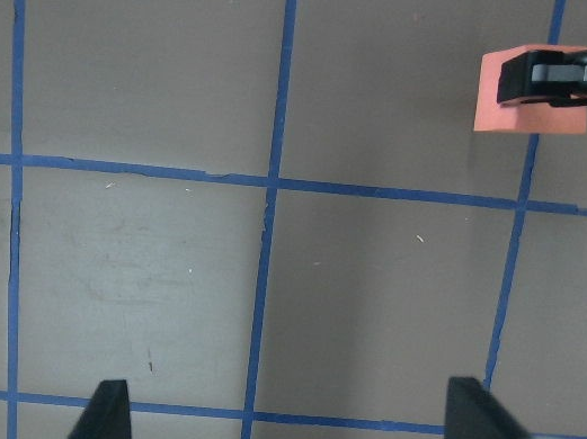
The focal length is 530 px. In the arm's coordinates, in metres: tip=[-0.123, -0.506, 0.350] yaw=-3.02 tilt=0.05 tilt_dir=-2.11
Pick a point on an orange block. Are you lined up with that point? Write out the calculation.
Orange block: pixel (494, 117)
Spot straight below the gripper: (257, 239)
Offset right in the image ~ 0.191 m
Offset up in the image ~ 0.106 m
Image right, in the arm's axes = (cos(yaw), sin(yaw)) = (cos(-3.02), sin(-3.02)) = (-0.993, -0.121)
Image up, in the arm's axes = (-sin(yaw), cos(yaw)) = (0.121, -0.993)
Move = offset right * image right + offset up * image up = 0.191 * (-0.993, -0.121) + 0.106 * (0.121, -0.993) = (-0.177, -0.128) m
New position = tip + move = (-0.123, -0.506) + (-0.177, -0.128) = (-0.300, -0.634) m
Length of the move = sqrt((-0.177)**2 + (-0.128)**2) = 0.218 m
Lined up (within 0.02 m)? 0.218 >= 0.02, so no
